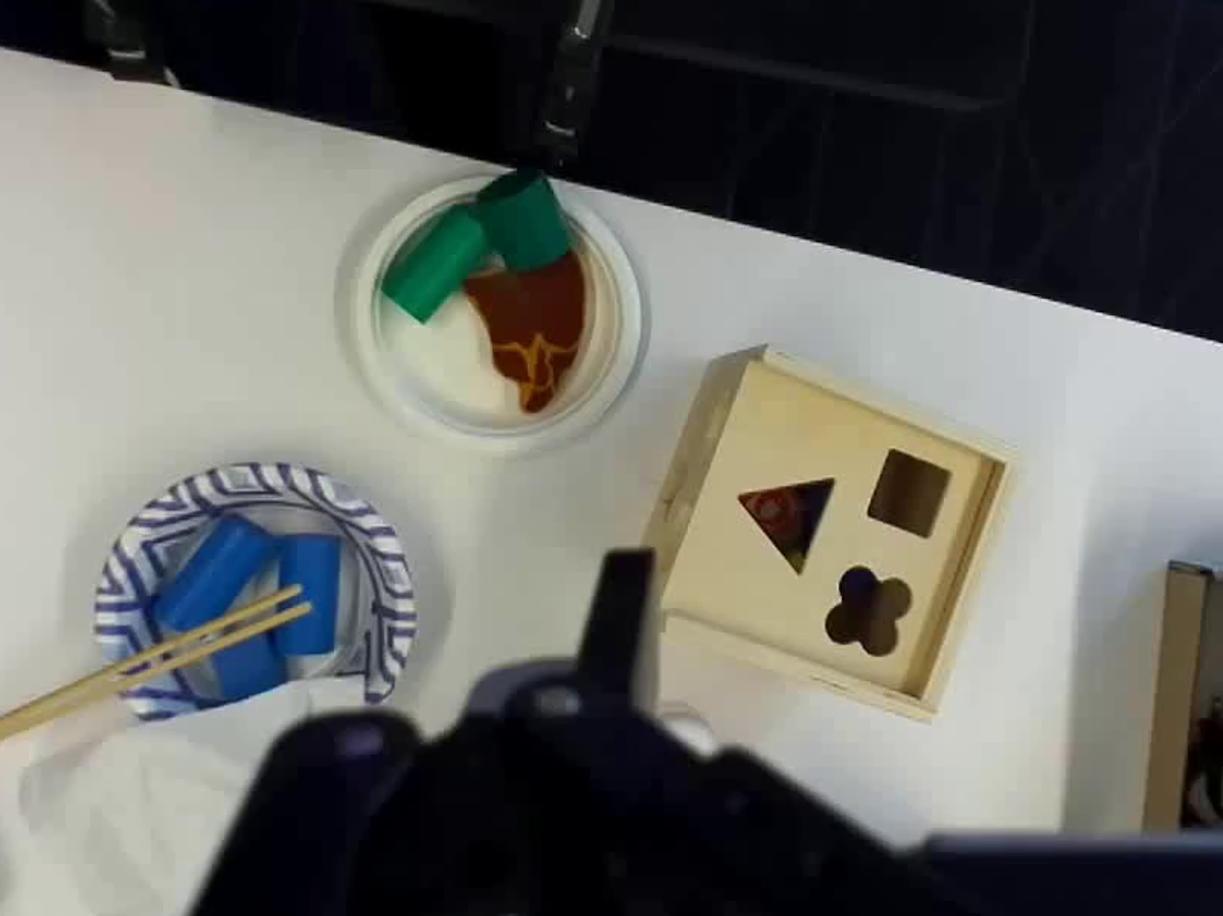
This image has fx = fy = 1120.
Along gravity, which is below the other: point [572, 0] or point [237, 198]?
point [237, 198]

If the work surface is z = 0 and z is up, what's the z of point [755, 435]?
5.0 inches

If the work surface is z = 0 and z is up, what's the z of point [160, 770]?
1.2 inches

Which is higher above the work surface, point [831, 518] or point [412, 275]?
point [831, 518]

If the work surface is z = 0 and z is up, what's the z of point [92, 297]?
0.0 inches

